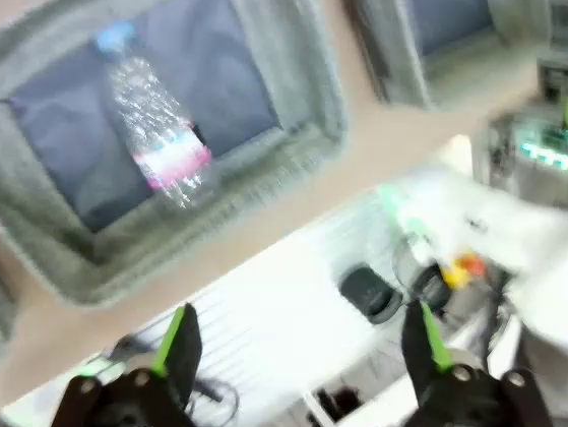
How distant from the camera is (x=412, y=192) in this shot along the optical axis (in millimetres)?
654

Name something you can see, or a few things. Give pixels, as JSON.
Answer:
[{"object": "clear plastic bottle", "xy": [155, 120]}]

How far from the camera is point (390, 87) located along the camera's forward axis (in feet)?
1.20

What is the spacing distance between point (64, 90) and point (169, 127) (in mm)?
103

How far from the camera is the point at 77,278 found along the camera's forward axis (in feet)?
0.90

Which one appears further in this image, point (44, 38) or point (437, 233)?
point (437, 233)

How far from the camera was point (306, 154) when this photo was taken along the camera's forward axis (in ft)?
1.06

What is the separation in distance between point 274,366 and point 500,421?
683mm

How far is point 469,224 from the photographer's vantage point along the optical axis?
0.55 metres

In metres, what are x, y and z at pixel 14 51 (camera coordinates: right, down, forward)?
(-0.215, -0.131, 0.217)

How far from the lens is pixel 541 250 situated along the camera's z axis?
43.6 centimetres

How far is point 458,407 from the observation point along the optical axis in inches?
3.33

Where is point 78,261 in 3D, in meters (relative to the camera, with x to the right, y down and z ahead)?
(-0.178, 0.042, 0.284)

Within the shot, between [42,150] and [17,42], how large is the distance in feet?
0.33

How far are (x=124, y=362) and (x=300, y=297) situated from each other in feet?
1.08

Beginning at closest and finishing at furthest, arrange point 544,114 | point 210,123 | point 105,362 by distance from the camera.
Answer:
point 210,123 → point 105,362 → point 544,114

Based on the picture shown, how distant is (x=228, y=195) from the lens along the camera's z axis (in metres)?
0.32

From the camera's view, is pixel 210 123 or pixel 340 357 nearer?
pixel 210 123
